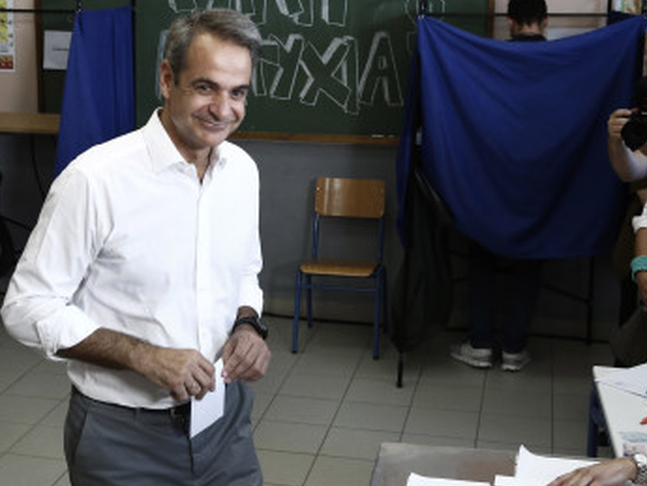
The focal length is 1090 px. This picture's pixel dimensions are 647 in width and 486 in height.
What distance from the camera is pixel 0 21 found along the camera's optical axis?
5.53m

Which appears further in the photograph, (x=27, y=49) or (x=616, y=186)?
(x=27, y=49)

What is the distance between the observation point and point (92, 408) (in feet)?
6.51

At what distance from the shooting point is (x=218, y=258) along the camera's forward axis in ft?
6.81

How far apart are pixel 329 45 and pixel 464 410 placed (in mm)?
1871

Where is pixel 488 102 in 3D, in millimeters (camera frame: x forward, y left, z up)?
(4563, -681, 584)

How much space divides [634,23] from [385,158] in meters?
1.37

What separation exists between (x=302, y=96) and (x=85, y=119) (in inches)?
44.8

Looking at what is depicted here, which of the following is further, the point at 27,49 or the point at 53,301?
the point at 27,49

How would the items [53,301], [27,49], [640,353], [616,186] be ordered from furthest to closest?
[27,49], [616,186], [640,353], [53,301]

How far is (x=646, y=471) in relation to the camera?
203 cm

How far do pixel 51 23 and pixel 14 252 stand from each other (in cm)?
119

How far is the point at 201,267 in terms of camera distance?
2.02m

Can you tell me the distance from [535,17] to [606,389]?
231cm

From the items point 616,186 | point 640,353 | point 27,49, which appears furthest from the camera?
point 27,49

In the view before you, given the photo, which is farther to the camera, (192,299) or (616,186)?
(616,186)

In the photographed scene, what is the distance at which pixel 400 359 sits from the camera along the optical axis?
4.67 meters

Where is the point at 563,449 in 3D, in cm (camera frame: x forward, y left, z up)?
(411, -88, -76)

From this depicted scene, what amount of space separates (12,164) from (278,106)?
4.93 feet

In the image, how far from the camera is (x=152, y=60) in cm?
541

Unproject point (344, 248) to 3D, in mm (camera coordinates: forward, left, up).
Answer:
(5484, -101, -28)

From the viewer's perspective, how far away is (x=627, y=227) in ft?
14.6

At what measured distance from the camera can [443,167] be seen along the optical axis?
4615 millimetres
